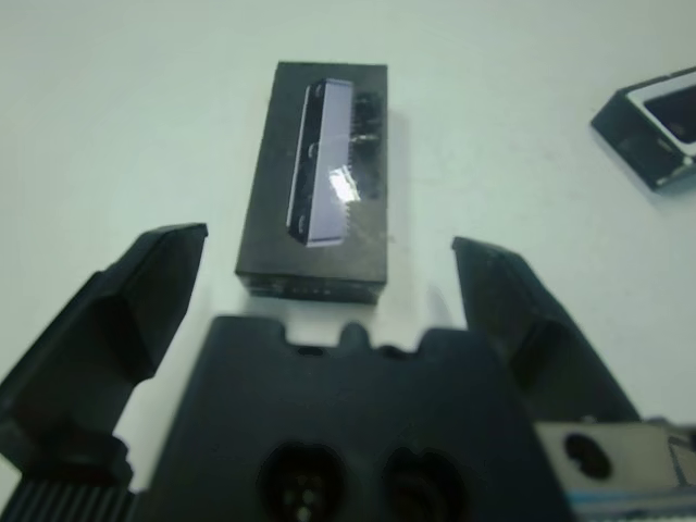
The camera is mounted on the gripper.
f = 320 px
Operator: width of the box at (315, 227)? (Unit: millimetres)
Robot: 54 mm.
